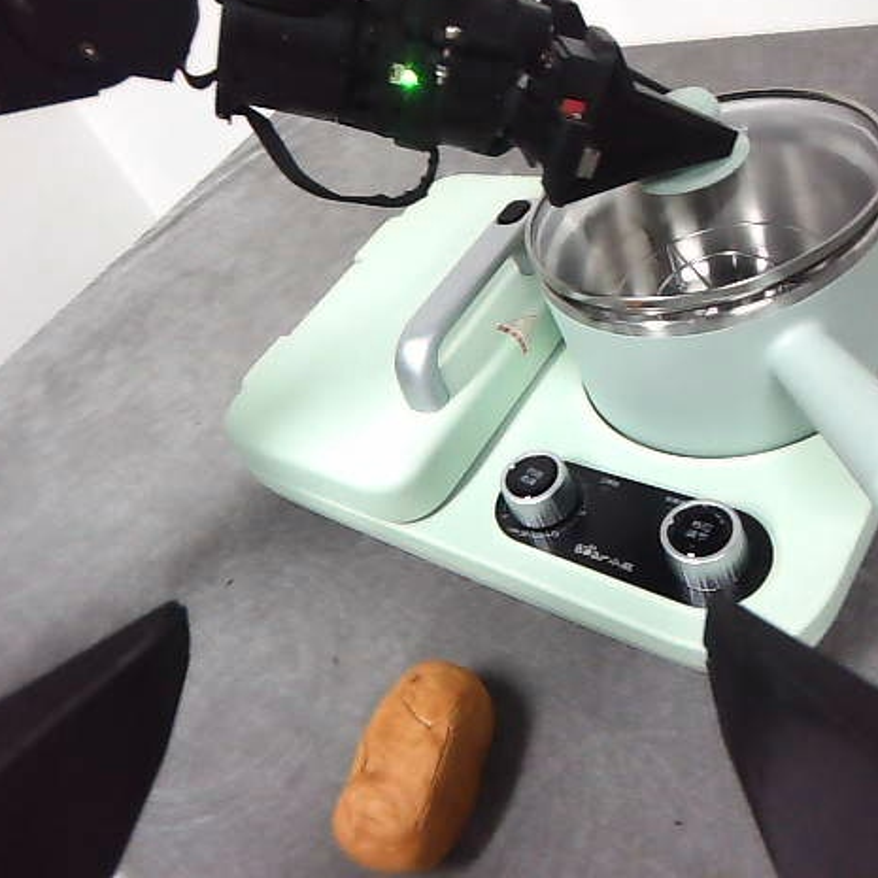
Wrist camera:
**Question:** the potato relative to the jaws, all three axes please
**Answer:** Left by 0.013 meters, down by 0.198 meters, forward by 0.182 meters.

